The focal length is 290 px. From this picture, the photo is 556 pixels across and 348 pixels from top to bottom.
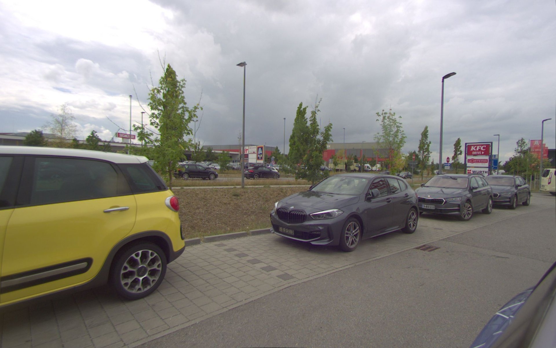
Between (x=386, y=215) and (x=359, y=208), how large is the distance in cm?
106

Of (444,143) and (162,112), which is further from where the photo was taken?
(444,143)

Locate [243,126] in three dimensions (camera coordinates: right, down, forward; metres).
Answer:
(-1.78, -2.46, 16.76)

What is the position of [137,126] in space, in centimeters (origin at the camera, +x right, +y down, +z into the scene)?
(-382, -119, 801)

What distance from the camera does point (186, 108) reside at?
9.11 m

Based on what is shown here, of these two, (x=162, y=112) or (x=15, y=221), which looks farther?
(x=162, y=112)

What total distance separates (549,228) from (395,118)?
38.8ft

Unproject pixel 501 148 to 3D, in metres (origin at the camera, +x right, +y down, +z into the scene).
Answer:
(55.23, -5.22, 69.79)

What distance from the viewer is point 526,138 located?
3385 cm

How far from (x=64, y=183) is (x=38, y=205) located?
0.91ft

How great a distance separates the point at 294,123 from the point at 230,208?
5145mm

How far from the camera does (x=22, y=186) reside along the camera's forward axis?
101 inches

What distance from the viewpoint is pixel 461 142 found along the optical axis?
142ft

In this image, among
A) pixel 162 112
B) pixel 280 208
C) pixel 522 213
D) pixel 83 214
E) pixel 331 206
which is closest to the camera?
pixel 83 214

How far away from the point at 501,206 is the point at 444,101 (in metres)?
5.24

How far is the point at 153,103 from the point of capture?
980 centimetres

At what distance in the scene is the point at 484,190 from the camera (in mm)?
10171

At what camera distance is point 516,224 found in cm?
856

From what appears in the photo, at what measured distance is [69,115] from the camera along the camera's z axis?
3205 centimetres

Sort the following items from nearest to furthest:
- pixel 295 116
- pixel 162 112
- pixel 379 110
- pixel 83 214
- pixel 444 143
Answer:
pixel 83 214 → pixel 162 112 → pixel 444 143 → pixel 379 110 → pixel 295 116

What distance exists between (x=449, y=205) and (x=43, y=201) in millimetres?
9957

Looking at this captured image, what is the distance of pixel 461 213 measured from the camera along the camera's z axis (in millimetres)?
9062

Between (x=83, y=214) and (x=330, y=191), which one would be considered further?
(x=330, y=191)
